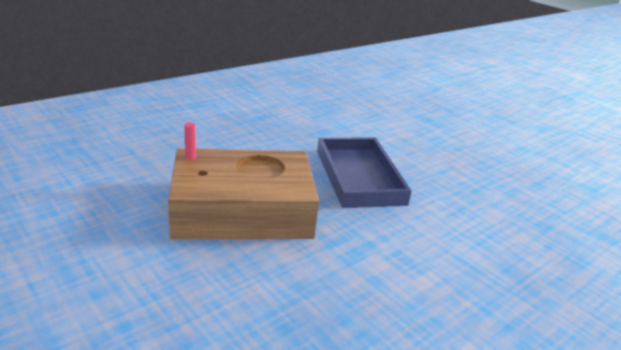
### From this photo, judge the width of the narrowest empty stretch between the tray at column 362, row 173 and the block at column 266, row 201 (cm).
1.8

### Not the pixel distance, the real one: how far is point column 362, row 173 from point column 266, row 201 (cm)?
9.3

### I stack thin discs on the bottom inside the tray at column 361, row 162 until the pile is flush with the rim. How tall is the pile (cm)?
0.8

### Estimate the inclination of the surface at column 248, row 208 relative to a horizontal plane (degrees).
90

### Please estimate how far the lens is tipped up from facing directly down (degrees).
60

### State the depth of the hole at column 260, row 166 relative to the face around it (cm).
0.4

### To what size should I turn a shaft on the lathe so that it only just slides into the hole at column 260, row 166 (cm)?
2.6

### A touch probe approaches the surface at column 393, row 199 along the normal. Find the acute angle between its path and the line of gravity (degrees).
90

